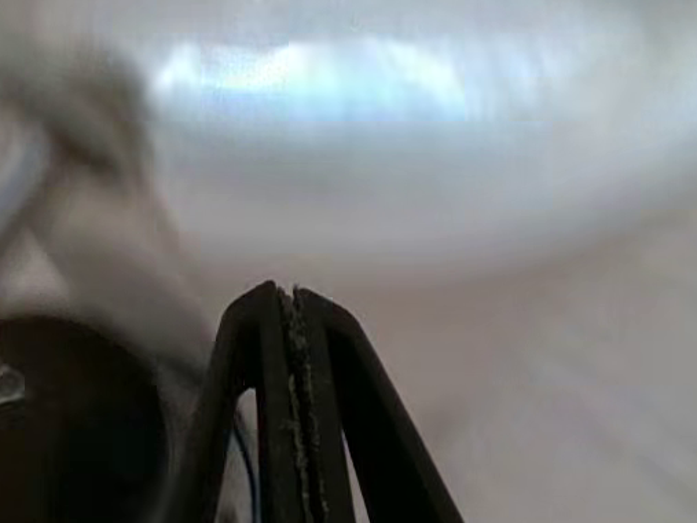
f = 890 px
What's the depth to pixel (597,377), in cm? That's 38.4 centimetres.
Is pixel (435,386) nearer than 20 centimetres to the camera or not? No.
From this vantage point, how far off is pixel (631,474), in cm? Looks like 37.2 centimetres.
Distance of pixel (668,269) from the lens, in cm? I'd say 40.1 centimetres.
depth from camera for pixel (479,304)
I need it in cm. Depth: 39.2 centimetres.
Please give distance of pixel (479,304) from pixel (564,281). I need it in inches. Best guess: 1.5 inches.
